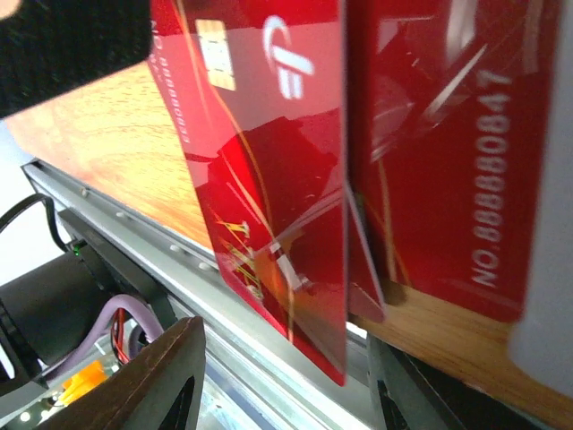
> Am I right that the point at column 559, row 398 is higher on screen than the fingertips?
No.
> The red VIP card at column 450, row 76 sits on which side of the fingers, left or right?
Right.
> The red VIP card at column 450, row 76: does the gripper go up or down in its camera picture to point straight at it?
Up.
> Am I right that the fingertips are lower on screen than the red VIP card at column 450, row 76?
Yes.
